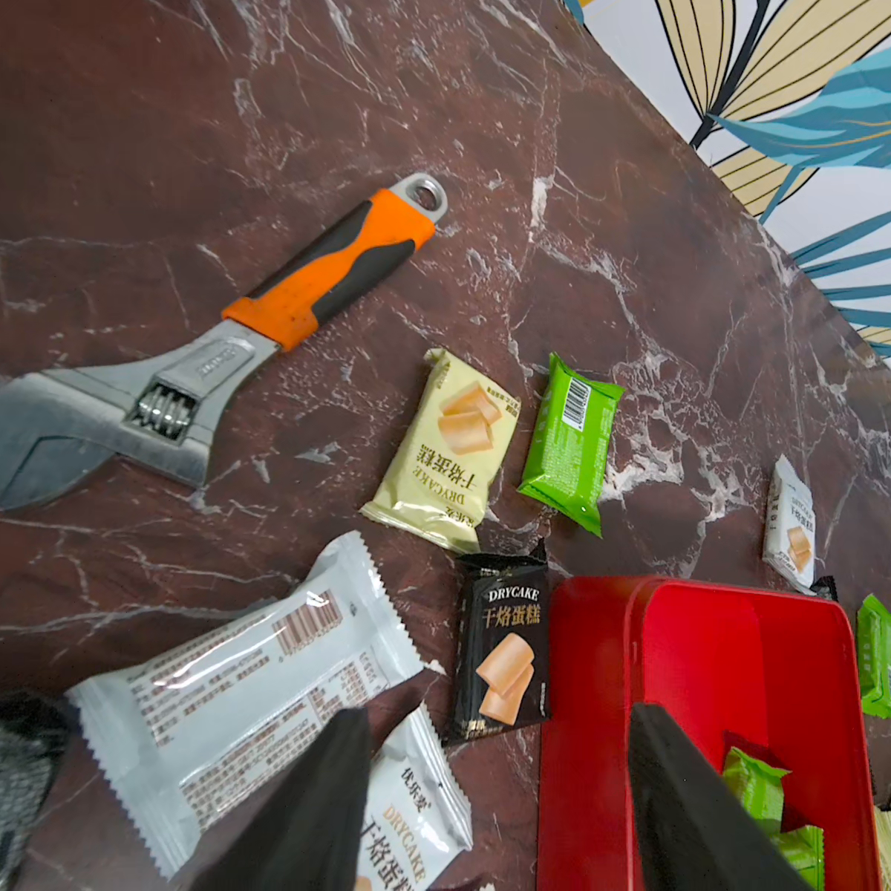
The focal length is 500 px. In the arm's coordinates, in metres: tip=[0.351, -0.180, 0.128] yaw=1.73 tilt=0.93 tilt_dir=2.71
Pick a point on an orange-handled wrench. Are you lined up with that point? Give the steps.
Orange-handled wrench: pixel (173, 385)
Where the gripper would land if lowered vertically: (327, 665)
Offset right in the image ≈ -0.055 m
Offset up in the image ≈ 0.085 m
Image right, in the arm's axes = (cos(yaw), sin(yaw)) = (cos(1.73), sin(1.73)) = (-0.159, 0.987)
Image up, in the arm's axes = (-sin(yaw), cos(yaw)) = (-0.987, -0.159)
Move = offset right · image right + offset up · image up = -0.055 · (-0.159, 0.987) + 0.085 · (-0.987, -0.159) = (-0.075, -0.068) m
New position = tip + move = (0.351, -0.180) + (-0.075, -0.068) = (0.276, -0.248) m
Distance to move = √((-0.075)² + (-0.068)²) = 0.101 m
Lined up (within 0.02 m)? 0.101 ≥ 0.02, so no
